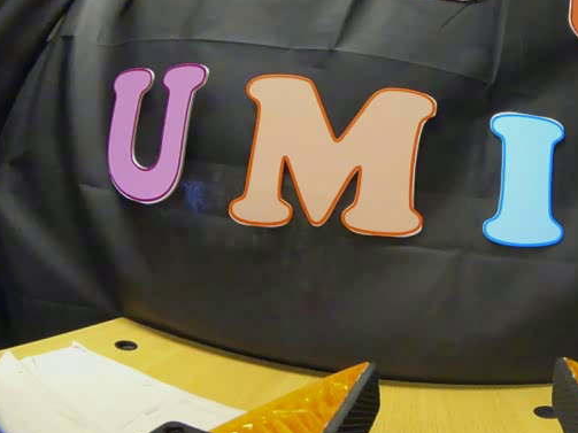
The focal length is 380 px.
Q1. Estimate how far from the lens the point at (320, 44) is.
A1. 61.7 cm

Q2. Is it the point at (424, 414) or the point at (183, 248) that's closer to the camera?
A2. the point at (424, 414)

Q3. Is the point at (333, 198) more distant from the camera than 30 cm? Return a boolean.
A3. true

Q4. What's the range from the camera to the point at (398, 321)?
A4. 60.8 cm

